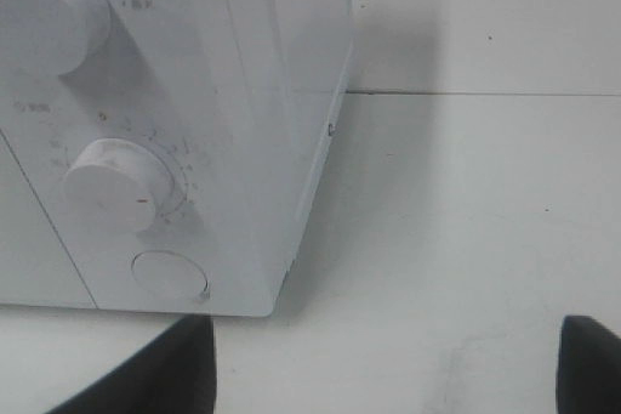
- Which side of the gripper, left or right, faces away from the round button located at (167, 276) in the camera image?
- right
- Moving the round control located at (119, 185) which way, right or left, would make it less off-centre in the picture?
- right
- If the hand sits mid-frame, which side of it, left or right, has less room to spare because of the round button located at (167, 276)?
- left
